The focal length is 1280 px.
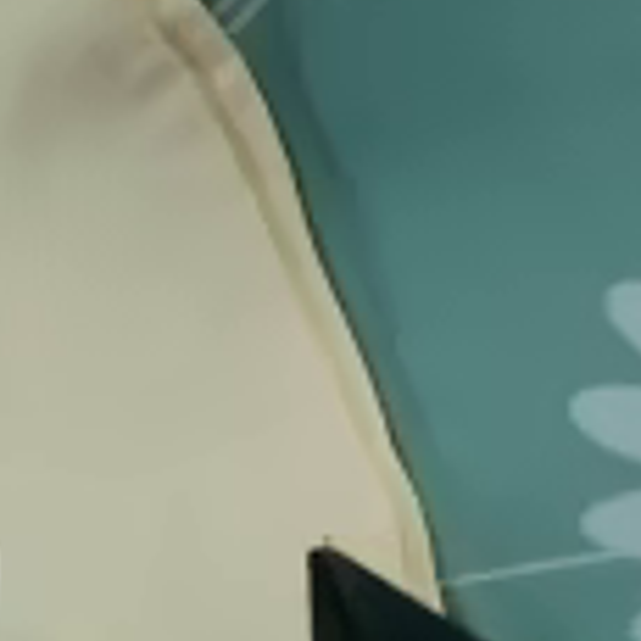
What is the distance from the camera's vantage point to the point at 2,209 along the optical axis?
0.264m

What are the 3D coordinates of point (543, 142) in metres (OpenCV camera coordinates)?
(0.036, -0.029, 0.214)

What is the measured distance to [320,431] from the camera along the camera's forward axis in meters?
0.247

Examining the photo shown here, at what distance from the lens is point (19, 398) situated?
276 millimetres

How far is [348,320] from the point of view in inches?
9.34

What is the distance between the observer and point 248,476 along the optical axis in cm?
25.8

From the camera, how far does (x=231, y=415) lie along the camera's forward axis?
0.255 m

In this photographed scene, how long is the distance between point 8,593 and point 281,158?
128 millimetres

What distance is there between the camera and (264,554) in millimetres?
261

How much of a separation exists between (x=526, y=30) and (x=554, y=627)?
4.13 inches

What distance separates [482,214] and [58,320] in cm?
9.5

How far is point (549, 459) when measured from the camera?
22.8 centimetres

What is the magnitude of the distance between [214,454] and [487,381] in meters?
0.061

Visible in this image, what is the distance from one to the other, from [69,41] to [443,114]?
3.02 inches

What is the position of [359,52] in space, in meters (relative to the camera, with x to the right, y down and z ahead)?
(0.006, -0.046, 0.222)

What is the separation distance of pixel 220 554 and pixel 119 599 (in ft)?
0.100

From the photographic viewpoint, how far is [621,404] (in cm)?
22.0

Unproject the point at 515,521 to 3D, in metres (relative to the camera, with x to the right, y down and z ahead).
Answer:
(0.034, 0.036, 0.234)
